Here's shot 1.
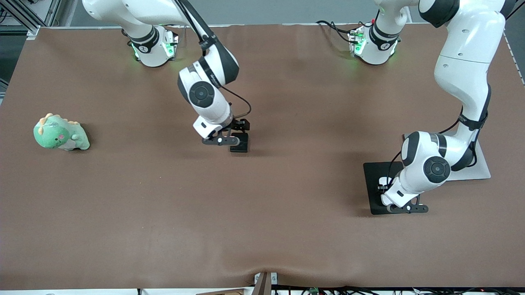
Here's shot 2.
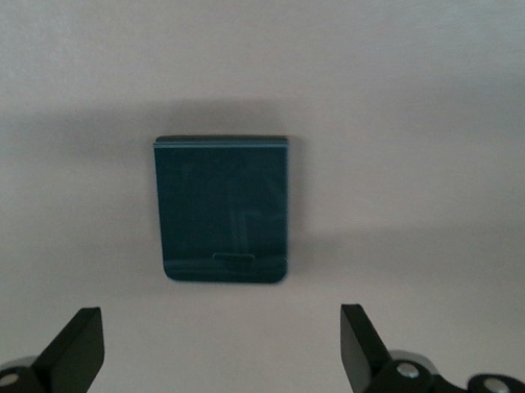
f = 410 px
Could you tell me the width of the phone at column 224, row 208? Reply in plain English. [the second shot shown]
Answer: The physical width of the phone at column 224, row 208 comes out to 6.7 cm.
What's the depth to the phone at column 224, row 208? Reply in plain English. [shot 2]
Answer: Relative to the camera, the phone at column 224, row 208 sits at a depth of 20.9 cm.
